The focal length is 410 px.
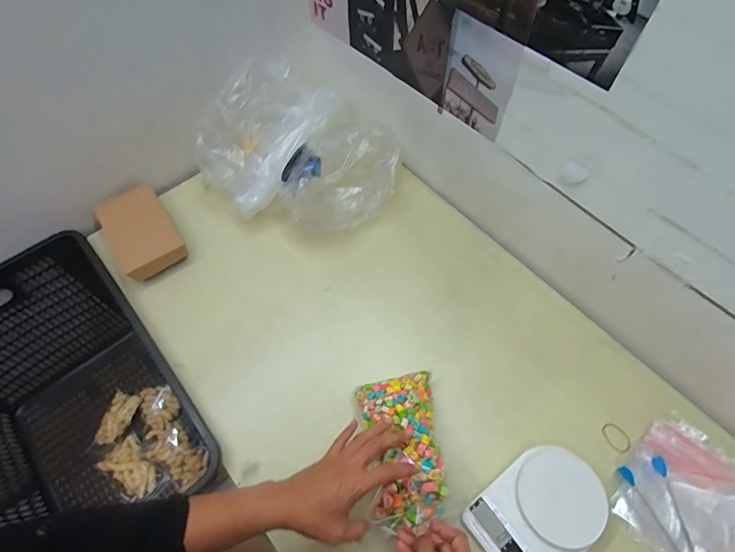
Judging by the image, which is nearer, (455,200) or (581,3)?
(581,3)

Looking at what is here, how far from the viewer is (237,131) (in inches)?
32.69

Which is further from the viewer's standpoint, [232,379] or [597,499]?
[232,379]

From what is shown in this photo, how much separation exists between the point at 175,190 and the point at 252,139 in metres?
0.205

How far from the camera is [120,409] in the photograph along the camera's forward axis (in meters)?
0.883

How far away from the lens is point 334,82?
82.6cm

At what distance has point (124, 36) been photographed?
650mm

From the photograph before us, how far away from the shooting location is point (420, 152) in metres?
0.814

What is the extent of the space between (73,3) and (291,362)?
2.028ft

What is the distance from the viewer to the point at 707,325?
551mm

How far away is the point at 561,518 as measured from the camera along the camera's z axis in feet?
1.777

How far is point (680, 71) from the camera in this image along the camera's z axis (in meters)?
0.400

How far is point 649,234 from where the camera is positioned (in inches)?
21.13

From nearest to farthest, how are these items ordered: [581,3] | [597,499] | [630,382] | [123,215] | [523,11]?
[581,3]
[523,11]
[597,499]
[630,382]
[123,215]

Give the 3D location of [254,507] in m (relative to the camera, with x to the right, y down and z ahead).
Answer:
(-0.118, 0.241, 0.427)

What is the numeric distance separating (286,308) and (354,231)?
194 mm

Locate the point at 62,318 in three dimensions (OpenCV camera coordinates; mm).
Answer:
(-662, 92, 891)

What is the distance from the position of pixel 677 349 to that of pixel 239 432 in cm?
67.1

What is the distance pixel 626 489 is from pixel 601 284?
0.293 m

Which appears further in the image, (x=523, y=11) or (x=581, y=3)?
(x=523, y=11)

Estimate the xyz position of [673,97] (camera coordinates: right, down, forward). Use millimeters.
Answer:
(312, -182, 418)

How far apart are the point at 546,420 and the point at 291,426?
40.2 centimetres

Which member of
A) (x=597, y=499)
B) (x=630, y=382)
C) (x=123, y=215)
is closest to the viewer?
(x=597, y=499)
